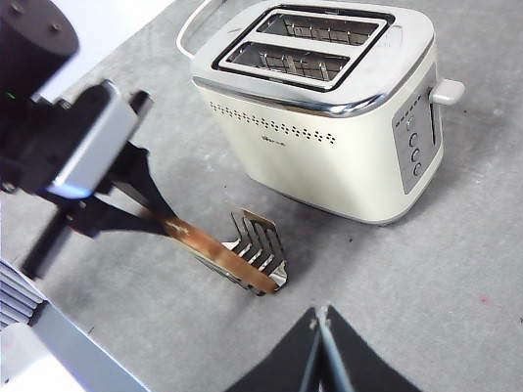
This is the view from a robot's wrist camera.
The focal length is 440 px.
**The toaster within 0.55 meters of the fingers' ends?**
Yes.

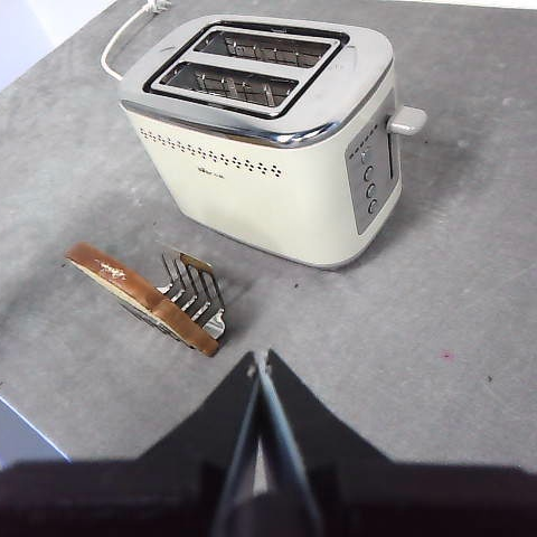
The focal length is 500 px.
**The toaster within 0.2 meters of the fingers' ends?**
No.

